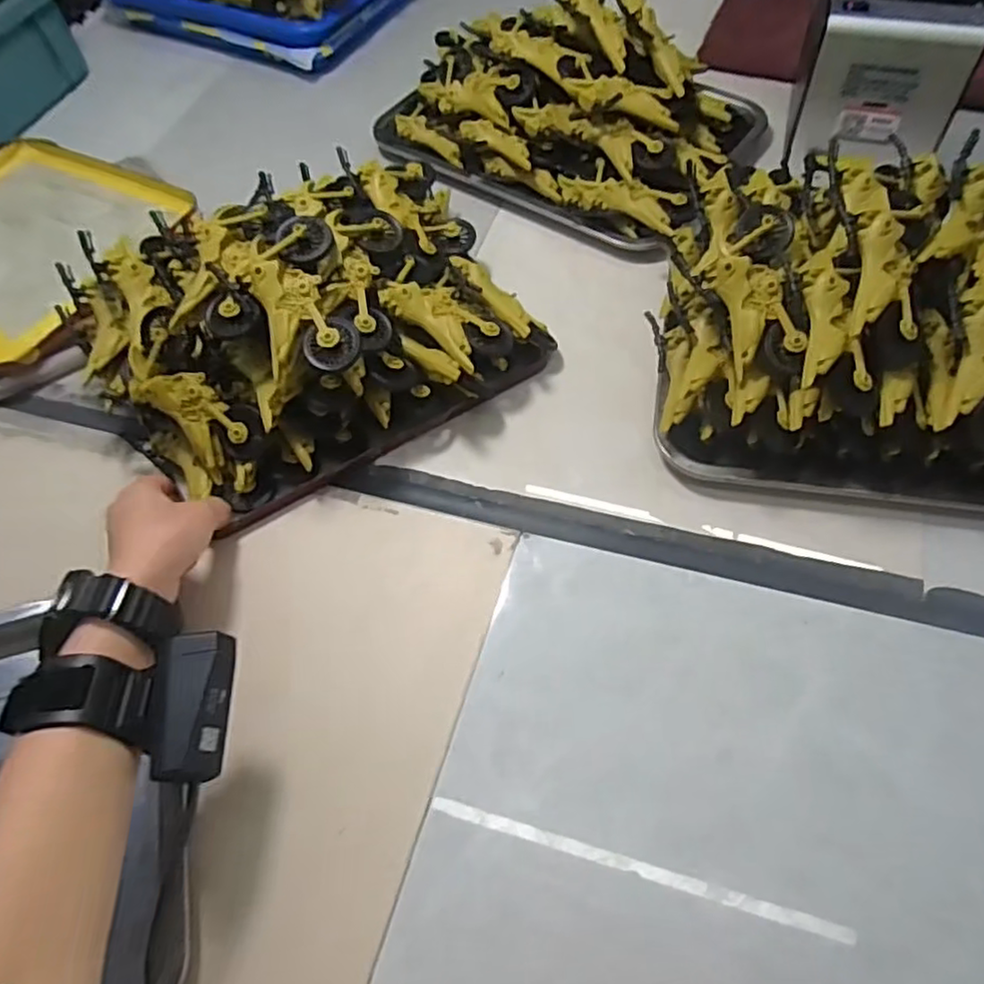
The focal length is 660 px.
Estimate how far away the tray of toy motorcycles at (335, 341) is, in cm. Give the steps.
Edge pixels: (112, 408), (464, 221)
True size ≈ 30.1 cm
Apparent size = √((464 - 112)² + (408 - 221)²) = 399 px
Depth = focal length × true size / apparent size = 660 × 30.1 / 399 = 49.8 cm
